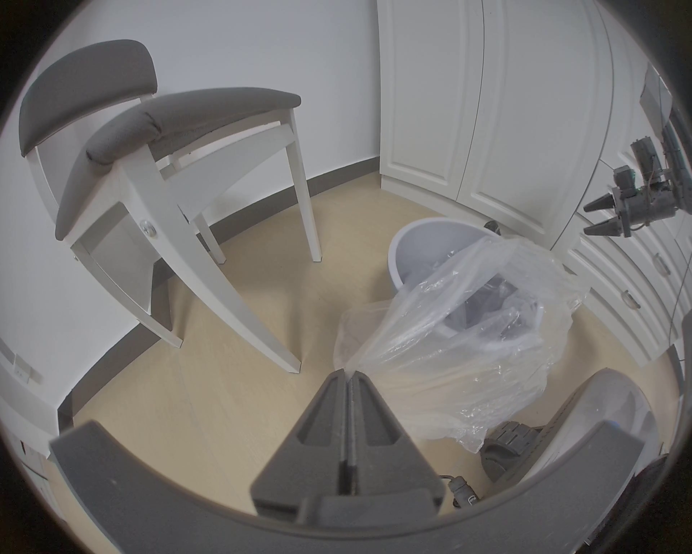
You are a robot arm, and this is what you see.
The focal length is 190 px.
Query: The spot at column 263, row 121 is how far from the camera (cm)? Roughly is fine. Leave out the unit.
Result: 28
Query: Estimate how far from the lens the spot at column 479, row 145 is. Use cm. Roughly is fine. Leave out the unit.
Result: 45
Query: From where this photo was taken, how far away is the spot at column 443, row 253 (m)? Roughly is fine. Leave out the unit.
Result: 0.32
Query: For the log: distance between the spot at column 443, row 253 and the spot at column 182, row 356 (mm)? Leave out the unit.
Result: 688
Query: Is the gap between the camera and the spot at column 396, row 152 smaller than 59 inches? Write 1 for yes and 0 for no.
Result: 1
